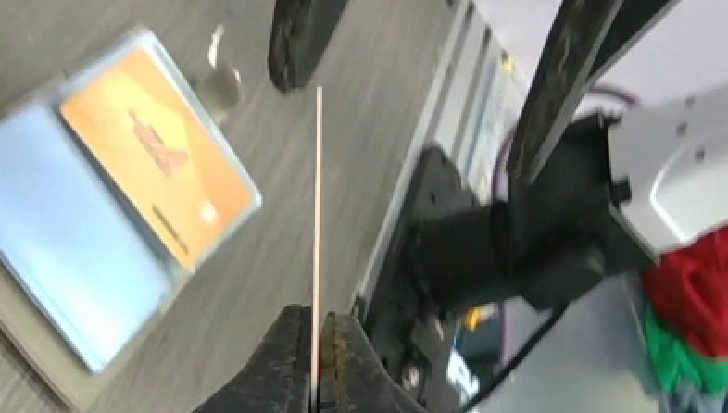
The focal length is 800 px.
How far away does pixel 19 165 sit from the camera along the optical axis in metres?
0.291

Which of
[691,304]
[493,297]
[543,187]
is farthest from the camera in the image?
[691,304]

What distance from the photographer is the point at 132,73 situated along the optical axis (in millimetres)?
342

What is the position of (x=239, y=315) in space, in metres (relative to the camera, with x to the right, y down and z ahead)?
(-0.059, 0.052, 0.379)

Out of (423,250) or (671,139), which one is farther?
(423,250)

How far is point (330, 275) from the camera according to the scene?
0.445 m

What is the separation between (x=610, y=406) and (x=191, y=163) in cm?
49.1

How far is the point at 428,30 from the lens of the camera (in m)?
0.645

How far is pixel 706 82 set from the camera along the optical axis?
72.4 centimetres

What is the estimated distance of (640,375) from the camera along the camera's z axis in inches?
30.86

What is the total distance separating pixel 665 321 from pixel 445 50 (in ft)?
1.243

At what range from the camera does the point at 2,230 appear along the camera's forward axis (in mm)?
277

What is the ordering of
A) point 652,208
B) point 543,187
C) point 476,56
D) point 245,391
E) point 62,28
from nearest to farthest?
point 245,391
point 62,28
point 652,208
point 543,187
point 476,56

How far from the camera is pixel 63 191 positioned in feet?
0.999

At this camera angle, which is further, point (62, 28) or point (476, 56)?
point (476, 56)

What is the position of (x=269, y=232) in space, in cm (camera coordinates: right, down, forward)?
(-4.9, 1.4, 41.5)

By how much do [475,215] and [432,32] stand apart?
0.727 ft

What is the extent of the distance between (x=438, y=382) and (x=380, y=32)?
25.5 cm

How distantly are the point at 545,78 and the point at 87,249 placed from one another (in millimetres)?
215

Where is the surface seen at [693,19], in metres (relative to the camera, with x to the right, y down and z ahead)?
(0.275, -0.156, 0.684)

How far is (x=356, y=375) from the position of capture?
10.4 centimetres

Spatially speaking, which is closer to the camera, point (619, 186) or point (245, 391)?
point (245, 391)

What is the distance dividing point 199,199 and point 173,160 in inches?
0.81
